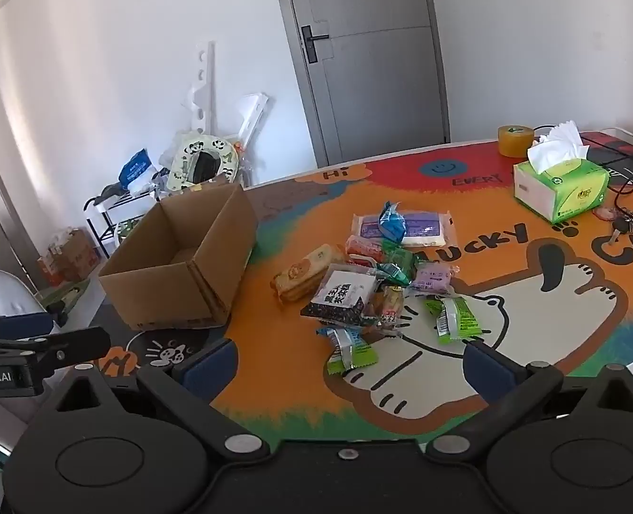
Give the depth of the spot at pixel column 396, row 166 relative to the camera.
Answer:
It's about 26.9 inches away.
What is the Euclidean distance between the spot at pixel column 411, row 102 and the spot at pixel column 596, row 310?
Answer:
roughly 77.8 inches
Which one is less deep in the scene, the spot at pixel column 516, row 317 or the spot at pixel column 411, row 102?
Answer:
It looks like the spot at pixel column 516, row 317 is nearer.
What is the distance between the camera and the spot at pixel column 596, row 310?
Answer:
The spot at pixel column 596, row 310 sits about 11.1 inches away.
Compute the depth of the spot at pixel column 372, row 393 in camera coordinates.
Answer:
Looks like 11.5 inches.
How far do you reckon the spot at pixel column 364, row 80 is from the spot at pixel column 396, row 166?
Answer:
My estimate is 58.1 inches.
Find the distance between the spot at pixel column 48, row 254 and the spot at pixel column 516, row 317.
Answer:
The distance is about 116.4 inches.
